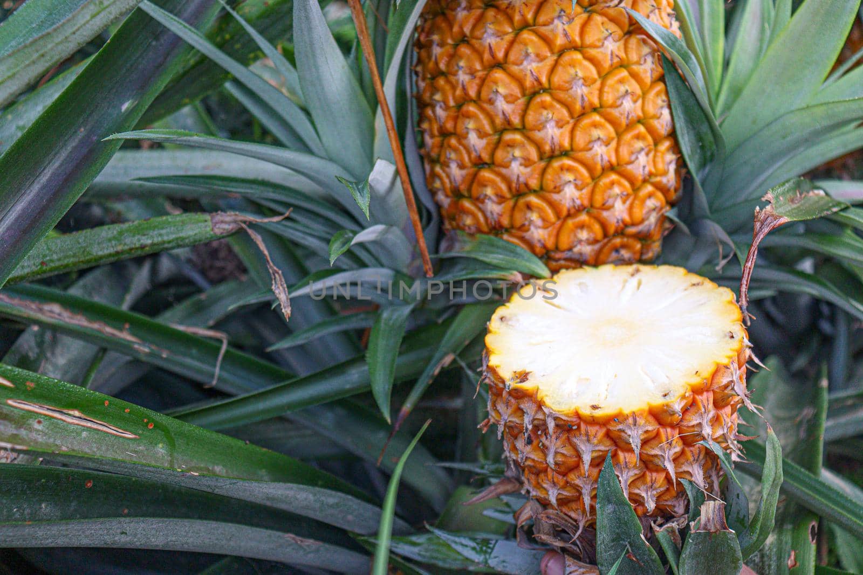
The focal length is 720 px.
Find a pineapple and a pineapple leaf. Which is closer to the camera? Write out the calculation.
Pineapple: at (616, 383), depth ≈ 30.1 cm
Pineapple leaf: at (313, 386), depth ≈ 38.3 cm
Compare the depths: 30.1 < 38.3
Answer: pineapple
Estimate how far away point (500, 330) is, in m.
0.334
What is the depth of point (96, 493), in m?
0.316
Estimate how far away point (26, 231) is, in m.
0.304
